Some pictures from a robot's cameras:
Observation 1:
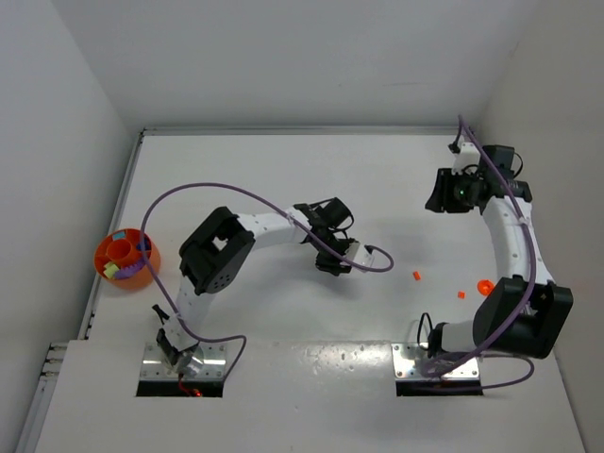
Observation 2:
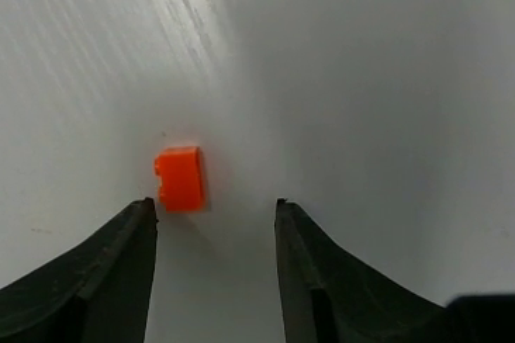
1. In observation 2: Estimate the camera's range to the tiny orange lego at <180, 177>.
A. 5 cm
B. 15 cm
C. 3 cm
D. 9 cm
B
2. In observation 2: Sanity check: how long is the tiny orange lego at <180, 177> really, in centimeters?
2 cm
